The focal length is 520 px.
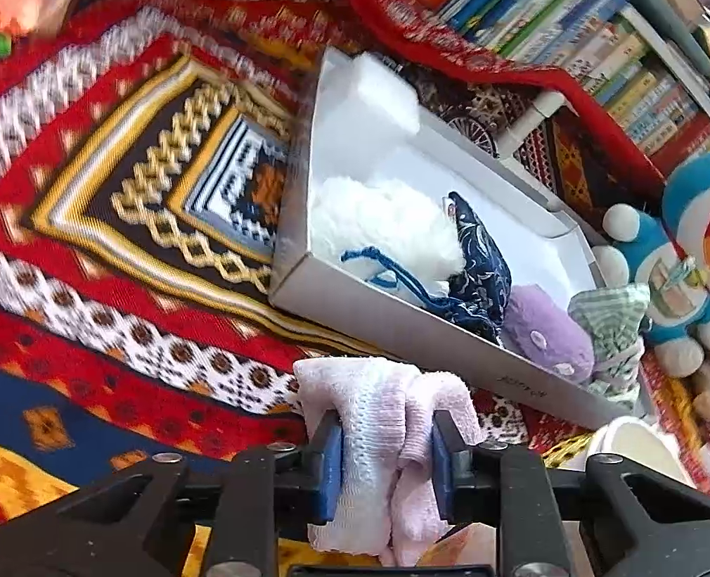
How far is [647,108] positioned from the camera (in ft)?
1.78

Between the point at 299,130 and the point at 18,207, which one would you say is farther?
the point at 299,130

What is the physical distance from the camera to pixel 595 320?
32.8 centimetres

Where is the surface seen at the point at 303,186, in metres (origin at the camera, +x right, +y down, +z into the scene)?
(-0.024, -0.047, 0.237)

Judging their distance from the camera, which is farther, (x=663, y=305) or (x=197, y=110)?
(x=663, y=305)

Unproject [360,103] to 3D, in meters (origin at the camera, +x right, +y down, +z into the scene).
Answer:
(0.002, -0.107, 0.291)

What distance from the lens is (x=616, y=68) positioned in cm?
50.9

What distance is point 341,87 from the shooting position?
0.29 metres

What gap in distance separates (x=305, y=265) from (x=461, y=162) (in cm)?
26.5

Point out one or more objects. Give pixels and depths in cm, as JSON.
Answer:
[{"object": "patterned counter", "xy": [41, 289], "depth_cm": 15.9}, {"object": "open white box", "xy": [381, 331], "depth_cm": 23.4}, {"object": "blue patterned pouch", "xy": [478, 269], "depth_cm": 27.3}, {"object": "purple plush", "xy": [547, 331], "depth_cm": 30.1}, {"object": "pink knitted cloth", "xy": [388, 414], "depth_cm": 12.4}]

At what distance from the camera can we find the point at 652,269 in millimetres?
484

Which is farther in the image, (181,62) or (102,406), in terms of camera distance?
(181,62)

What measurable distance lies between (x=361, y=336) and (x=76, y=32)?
0.781 feet

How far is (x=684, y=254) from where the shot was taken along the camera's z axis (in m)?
0.47

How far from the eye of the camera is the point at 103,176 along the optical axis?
205 millimetres

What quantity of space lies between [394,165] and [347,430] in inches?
10.97

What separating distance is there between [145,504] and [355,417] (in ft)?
0.19

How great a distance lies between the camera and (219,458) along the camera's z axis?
16.6cm
